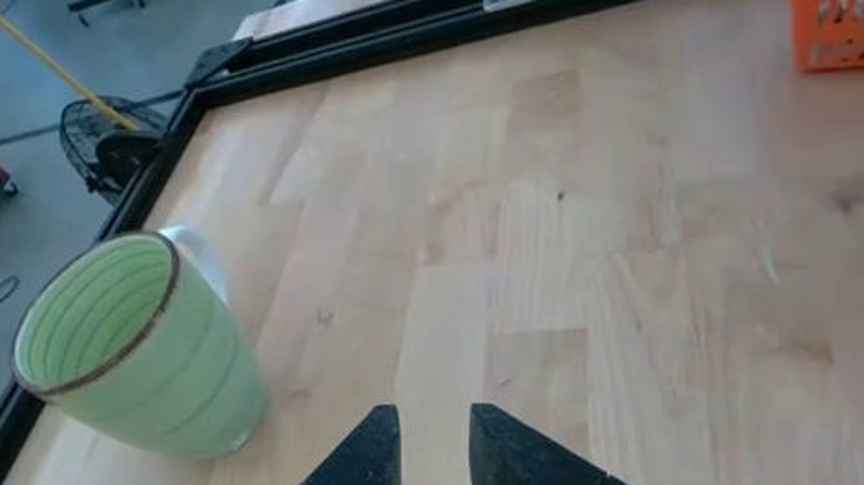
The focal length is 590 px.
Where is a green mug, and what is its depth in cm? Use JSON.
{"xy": [133, 352], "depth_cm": 23.1}
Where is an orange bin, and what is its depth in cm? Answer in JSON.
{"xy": [863, 24], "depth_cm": 28.9}
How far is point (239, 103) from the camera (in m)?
0.557
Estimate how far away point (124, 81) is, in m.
3.225
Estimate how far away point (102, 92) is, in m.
3.258
